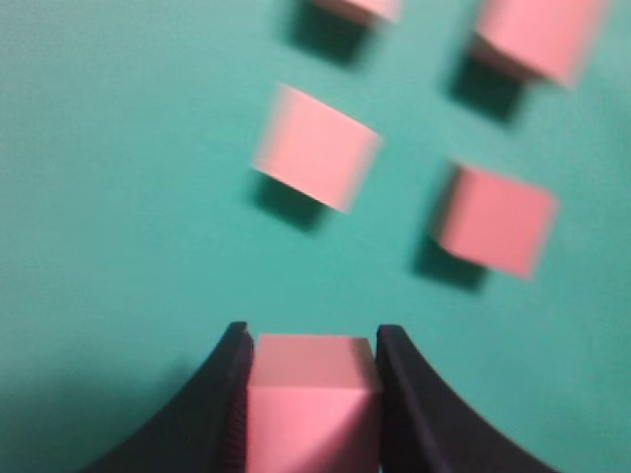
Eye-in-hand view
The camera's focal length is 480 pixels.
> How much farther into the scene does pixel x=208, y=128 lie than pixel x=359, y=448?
100 mm.
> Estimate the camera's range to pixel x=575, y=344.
218 mm.
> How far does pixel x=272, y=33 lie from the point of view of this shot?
192 mm.
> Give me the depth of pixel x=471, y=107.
197 mm.
